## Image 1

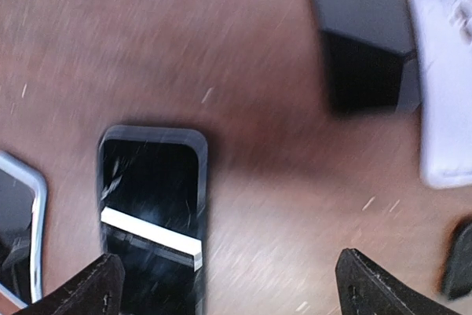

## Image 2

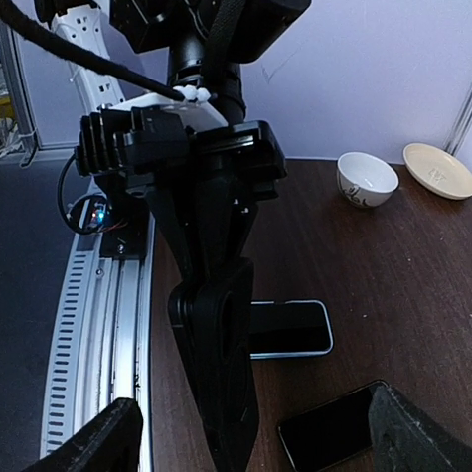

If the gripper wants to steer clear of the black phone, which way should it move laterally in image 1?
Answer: Right.
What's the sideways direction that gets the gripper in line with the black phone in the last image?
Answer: Right.
